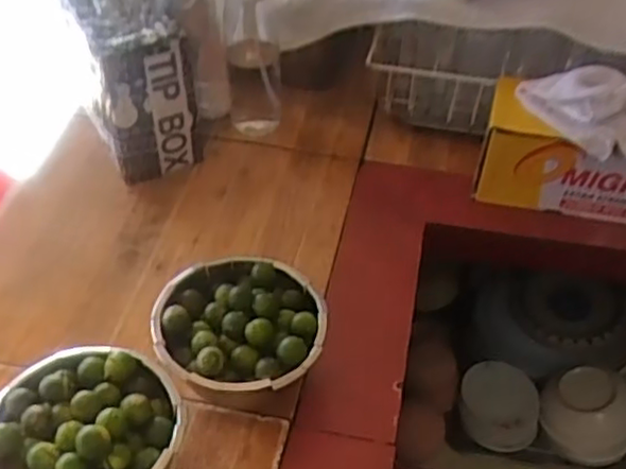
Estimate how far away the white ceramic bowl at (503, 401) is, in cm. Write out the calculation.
Endpoints: (497, 361), (497, 453)
True size ≈ 17.8 cm
Size in the image = 453 - 361 = 92 px
Focal length ≈ 710 px
Distance from the camera = focal length * true size / size in the image = 710 * 17.8 / 92 = 137.4 cm
